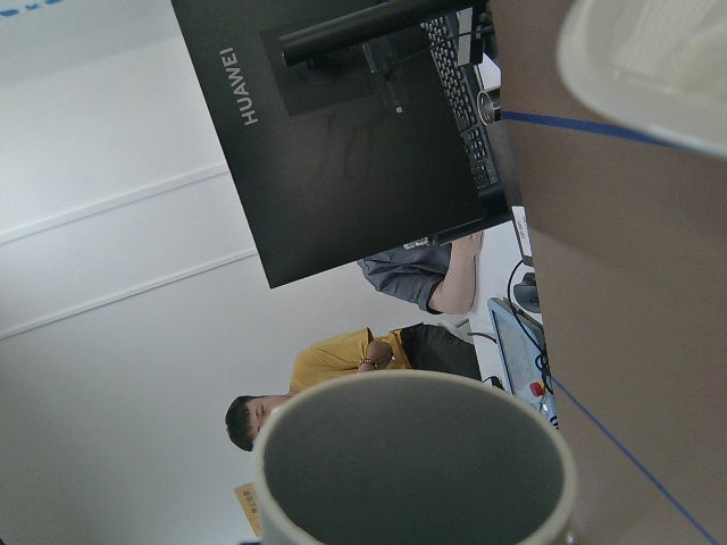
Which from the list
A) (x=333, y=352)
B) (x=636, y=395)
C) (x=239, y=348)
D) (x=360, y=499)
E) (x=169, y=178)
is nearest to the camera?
(x=360, y=499)

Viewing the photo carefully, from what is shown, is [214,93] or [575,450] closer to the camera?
[214,93]

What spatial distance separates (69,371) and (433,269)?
202.0cm

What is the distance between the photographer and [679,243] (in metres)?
0.42

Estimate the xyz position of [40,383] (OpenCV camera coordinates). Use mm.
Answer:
(-1578, 547, 2548)

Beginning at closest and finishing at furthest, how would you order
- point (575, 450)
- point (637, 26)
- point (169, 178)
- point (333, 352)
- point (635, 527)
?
point (637, 26) → point (635, 527) → point (575, 450) → point (333, 352) → point (169, 178)

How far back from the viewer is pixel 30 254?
2375mm

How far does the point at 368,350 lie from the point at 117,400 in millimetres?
1434

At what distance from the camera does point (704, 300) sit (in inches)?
16.50

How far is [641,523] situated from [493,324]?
0.58 metres

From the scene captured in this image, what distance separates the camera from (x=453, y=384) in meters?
0.17

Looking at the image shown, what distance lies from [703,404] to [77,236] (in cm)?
252.3

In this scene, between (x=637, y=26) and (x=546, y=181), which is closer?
(x=637, y=26)

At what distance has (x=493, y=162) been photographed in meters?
0.92

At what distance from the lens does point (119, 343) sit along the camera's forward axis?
2561 millimetres

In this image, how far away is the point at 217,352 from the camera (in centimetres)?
267.8

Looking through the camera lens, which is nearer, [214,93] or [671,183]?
[671,183]

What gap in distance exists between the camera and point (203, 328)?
2.63 m

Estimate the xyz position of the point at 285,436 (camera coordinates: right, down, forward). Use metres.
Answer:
(-0.023, 0.049, 0.154)

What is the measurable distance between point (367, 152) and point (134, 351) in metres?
2.26

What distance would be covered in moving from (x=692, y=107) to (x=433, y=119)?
39.7cm

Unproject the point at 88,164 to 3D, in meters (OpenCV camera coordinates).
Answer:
(-1.224, -0.472, 2.320)

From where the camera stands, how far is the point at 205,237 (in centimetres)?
250.3
